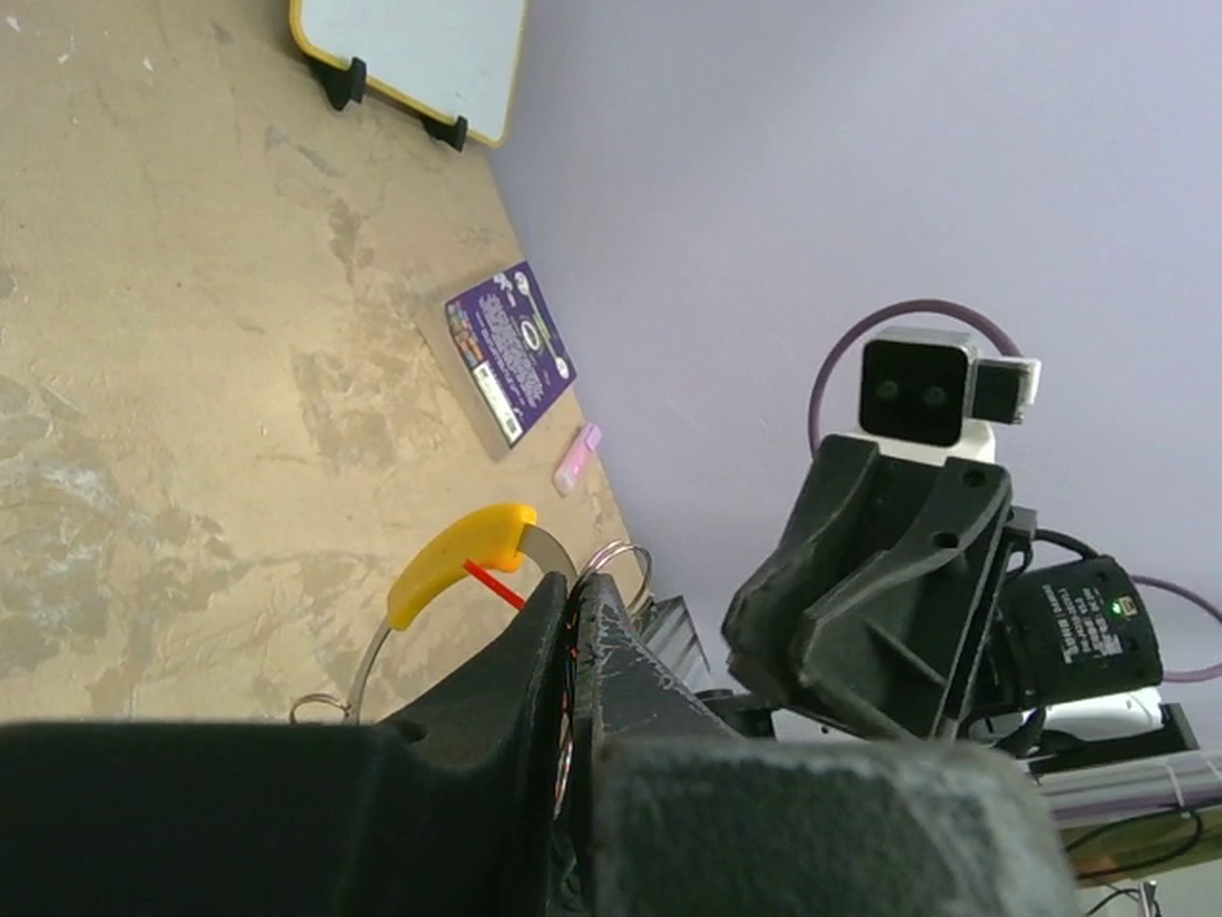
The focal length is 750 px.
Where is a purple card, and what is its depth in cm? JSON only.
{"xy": [503, 329], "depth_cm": 65.9}
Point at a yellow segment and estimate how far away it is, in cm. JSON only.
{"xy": [485, 535], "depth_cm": 18.8}
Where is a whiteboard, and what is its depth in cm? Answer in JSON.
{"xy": [440, 56], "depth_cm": 65.4}
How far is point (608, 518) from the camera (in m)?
0.783
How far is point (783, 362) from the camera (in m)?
0.779
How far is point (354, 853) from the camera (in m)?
0.030
